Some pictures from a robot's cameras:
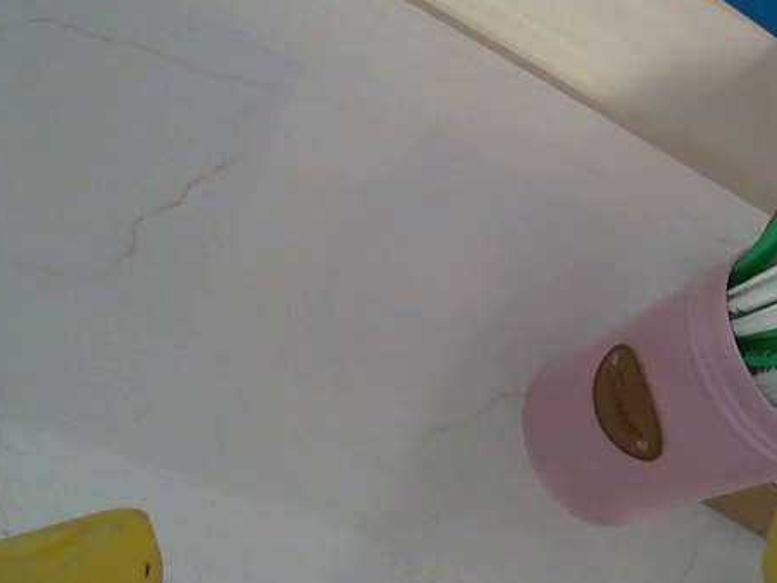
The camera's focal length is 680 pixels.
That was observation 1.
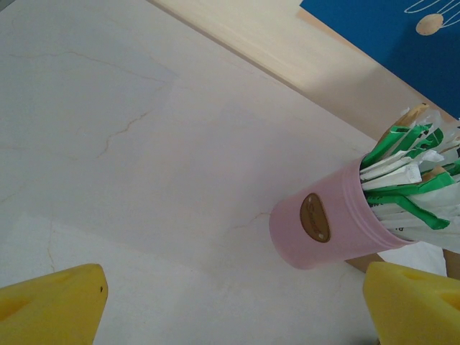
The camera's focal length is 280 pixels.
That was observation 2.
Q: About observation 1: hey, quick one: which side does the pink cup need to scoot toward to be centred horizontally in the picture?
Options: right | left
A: left
